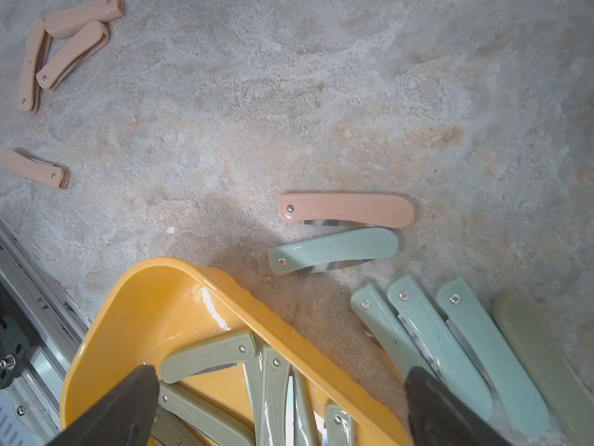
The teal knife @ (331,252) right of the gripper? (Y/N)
Y
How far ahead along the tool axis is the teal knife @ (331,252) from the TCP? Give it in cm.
roughly 10.7 cm
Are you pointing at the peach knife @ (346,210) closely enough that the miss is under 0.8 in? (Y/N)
N
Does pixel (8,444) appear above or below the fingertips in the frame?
below
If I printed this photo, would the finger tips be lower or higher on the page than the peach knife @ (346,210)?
lower
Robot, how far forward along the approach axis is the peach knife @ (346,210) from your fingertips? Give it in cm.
roughly 11.9 cm
